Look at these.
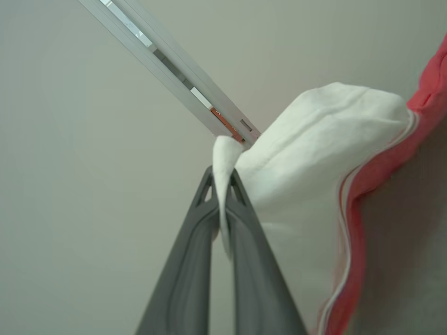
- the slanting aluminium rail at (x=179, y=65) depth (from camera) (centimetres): 48.4
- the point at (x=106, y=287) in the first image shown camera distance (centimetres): 48.5
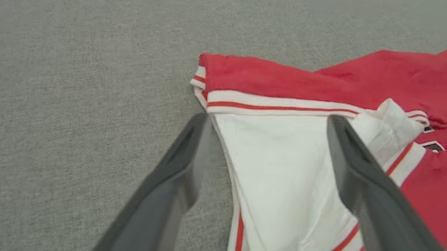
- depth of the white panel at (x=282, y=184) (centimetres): 18.1
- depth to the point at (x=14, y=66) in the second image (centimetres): 25.3
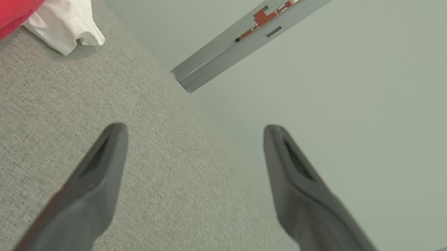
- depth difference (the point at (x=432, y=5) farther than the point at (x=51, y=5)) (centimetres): 47.5
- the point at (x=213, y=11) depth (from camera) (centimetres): 72.1
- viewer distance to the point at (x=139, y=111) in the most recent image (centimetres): 33.8
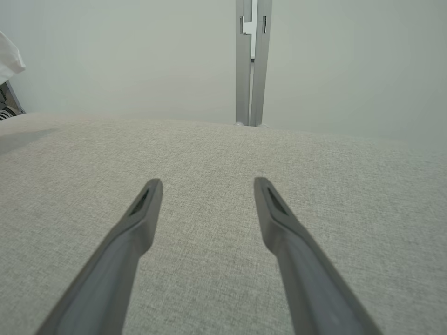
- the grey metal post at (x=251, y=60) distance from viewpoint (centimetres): 59.1
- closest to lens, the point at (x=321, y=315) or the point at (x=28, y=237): point at (x=321, y=315)
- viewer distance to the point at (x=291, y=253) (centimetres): 7.4
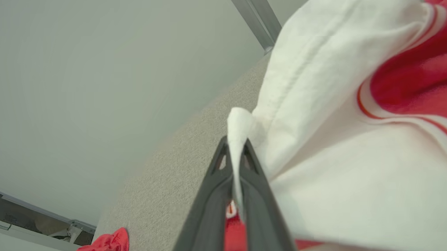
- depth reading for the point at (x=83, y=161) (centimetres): 72.8
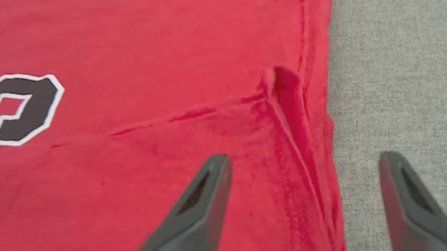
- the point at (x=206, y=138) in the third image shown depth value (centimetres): 45.1
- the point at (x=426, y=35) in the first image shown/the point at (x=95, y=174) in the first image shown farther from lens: point at (x=426, y=35) in the first image shown
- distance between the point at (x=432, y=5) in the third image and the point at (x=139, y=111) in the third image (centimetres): 68.7
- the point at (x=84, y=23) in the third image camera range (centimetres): 27.1
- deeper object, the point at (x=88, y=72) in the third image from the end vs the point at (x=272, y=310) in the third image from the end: point at (x=88, y=72) in the third image from the end
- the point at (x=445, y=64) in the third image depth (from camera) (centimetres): 80.6
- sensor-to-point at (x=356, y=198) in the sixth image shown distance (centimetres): 14.2
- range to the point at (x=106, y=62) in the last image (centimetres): 22.2
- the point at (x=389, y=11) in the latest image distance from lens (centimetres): 19.7
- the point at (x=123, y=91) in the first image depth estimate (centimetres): 46.2
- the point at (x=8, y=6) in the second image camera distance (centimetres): 31.1
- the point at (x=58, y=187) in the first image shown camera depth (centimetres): 44.7
